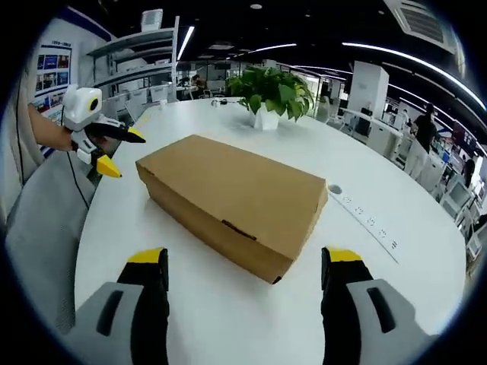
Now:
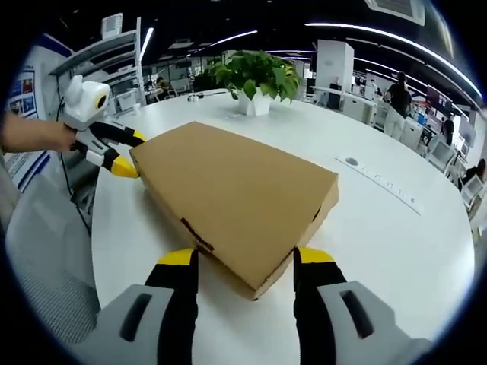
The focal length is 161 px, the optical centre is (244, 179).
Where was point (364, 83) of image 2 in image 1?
[395, 111]
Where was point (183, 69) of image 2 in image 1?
[221, 71]
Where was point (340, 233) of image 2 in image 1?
hidden
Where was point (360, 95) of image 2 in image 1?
[390, 124]
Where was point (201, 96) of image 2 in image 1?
[224, 102]
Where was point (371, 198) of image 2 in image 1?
[337, 231]
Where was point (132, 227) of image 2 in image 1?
[120, 202]
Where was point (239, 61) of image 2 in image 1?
[249, 76]
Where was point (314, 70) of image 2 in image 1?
[348, 92]
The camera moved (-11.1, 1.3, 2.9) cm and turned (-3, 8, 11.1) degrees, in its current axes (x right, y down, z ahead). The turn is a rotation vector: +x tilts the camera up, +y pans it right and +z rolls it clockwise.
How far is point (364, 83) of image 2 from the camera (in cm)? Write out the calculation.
In image 1: (395, 111)
Lens distortion: too large to triangulate
Depth ~ 382.5 cm
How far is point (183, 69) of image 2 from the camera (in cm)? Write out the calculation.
In image 1: (221, 71)
Lens distortion: too large to triangulate
Depth ~ 506.9 cm
